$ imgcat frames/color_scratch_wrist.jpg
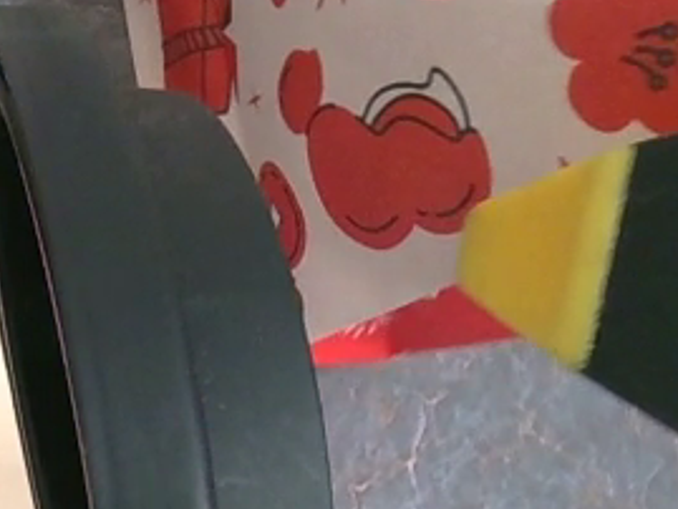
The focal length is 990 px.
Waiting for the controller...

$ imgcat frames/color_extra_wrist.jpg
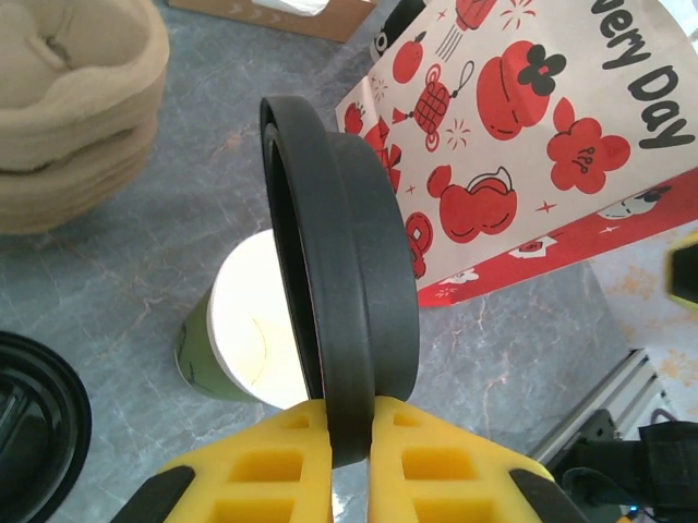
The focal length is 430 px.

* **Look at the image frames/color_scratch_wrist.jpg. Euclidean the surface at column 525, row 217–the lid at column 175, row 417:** 0.118 metres
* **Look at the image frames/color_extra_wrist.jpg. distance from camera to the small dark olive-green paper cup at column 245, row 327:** 0.298 metres
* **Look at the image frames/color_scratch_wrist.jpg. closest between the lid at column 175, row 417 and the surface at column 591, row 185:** The lid at column 175, row 417
